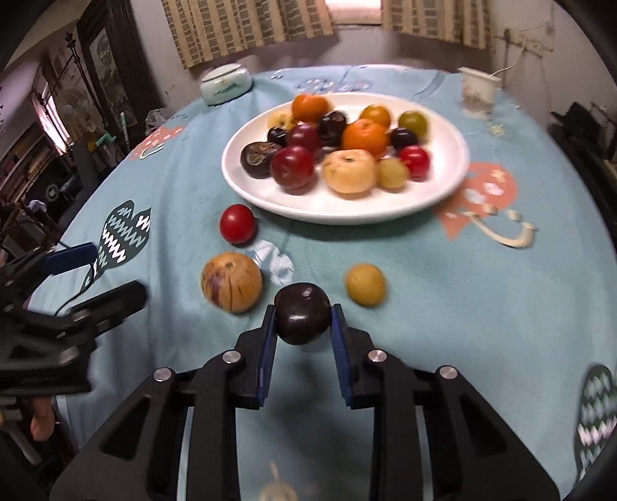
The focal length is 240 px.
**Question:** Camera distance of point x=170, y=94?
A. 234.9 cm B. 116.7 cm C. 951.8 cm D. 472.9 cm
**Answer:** B

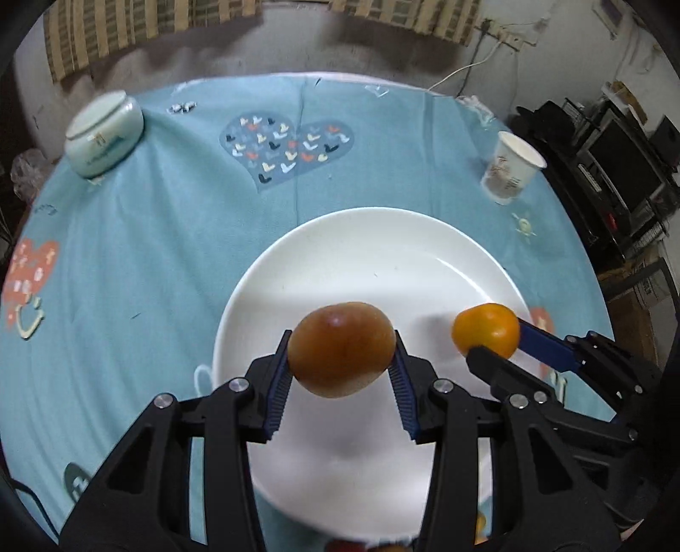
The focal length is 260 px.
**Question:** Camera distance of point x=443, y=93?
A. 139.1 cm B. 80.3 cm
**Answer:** B

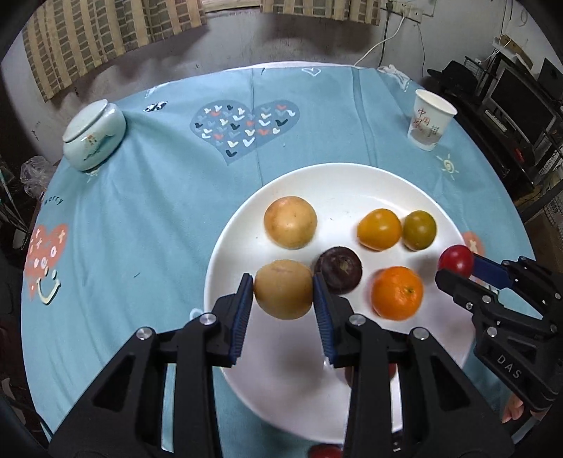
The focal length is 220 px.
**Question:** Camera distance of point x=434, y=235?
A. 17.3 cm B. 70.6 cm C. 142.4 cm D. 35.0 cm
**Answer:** A

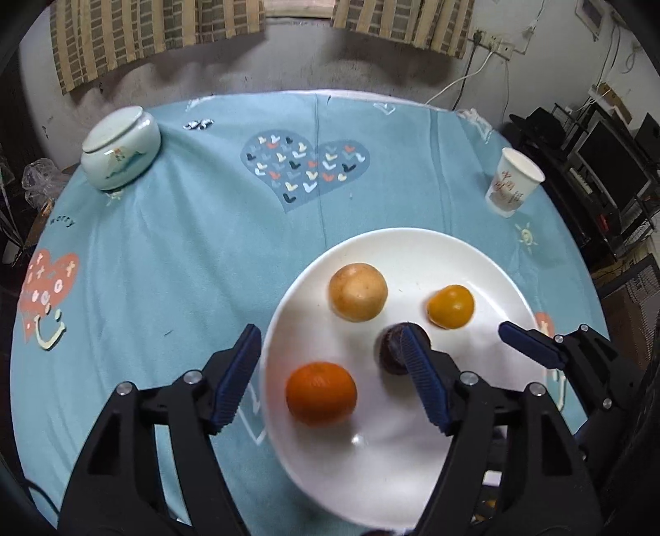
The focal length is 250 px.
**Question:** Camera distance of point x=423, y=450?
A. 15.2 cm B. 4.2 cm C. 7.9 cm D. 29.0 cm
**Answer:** A

